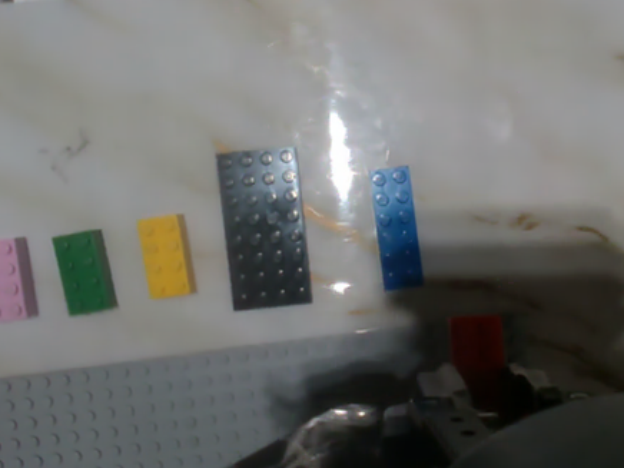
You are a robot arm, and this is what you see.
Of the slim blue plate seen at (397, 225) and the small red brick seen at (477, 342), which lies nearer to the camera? The small red brick sits closer.
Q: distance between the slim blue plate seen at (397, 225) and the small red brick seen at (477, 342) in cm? They're about 6.6 cm apart.
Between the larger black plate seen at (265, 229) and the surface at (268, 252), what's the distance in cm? They're about 0.9 cm apart.
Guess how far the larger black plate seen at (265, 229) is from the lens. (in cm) The larger black plate seen at (265, 229) sits about 26.3 cm away.
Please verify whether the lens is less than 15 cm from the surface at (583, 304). No.
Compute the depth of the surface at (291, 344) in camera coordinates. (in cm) Roughly 26.6 cm.
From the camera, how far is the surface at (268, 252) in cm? It's roughly 26.4 cm from the lens.
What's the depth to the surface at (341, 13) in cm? About 26.0 cm.
